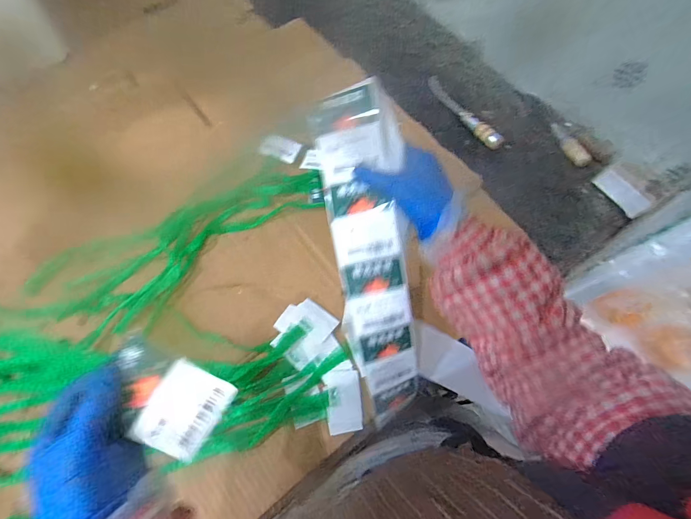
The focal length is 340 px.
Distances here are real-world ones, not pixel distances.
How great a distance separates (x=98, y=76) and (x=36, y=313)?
0.445 meters

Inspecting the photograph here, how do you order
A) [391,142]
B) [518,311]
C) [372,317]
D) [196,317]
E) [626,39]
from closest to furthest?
[518,311] < [391,142] < [372,317] < [196,317] < [626,39]

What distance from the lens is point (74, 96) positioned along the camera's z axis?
599 millimetres

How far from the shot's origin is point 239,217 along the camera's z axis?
527 millimetres

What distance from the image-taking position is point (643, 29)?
550 mm

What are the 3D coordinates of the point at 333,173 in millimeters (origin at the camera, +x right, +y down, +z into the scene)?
(-12, -85, 344)

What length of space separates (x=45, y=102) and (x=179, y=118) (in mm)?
221

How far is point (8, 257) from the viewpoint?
1.632 ft

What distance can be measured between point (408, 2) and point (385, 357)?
0.810 meters

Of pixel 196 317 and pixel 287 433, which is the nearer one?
pixel 287 433

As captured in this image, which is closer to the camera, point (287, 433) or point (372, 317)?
point (372, 317)

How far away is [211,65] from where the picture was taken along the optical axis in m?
0.657

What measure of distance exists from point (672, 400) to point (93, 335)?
0.599 meters

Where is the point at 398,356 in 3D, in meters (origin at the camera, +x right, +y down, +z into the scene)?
(0.061, 0.112, 0.397)

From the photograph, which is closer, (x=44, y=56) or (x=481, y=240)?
(x=481, y=240)

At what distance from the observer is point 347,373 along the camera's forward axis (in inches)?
17.07

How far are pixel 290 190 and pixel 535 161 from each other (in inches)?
16.82

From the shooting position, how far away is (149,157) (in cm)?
56.2

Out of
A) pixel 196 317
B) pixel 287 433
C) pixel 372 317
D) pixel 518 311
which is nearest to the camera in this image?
pixel 518 311

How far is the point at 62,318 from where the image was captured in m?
0.451

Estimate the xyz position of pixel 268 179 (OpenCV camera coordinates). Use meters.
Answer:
(-0.123, -0.128, 0.549)

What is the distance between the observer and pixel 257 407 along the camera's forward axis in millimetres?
415

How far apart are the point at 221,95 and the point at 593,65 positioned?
69.8 cm
